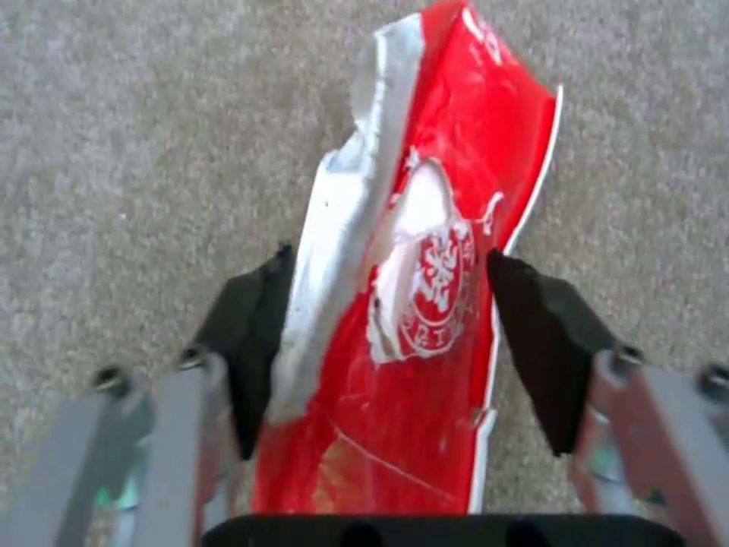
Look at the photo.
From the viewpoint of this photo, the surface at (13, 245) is 0.148 m away.
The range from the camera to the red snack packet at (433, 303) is 0.117 m.
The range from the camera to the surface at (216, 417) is 0.072 m.
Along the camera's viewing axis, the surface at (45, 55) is 0.164 m out.
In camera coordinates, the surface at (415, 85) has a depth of 0.122 m.
